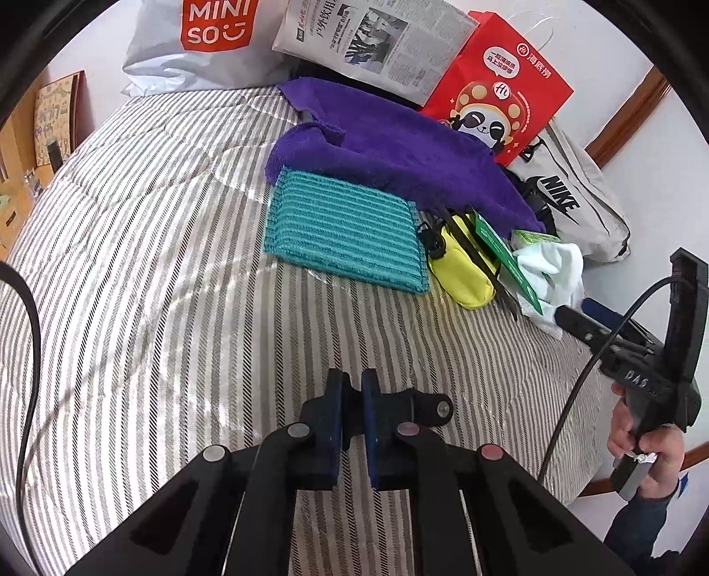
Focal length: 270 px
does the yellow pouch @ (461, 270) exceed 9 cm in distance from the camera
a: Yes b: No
a
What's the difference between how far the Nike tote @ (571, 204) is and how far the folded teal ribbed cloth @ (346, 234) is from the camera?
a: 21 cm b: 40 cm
a
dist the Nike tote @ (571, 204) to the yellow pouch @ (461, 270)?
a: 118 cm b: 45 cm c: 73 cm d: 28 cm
b
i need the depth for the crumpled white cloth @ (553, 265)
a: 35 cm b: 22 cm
b
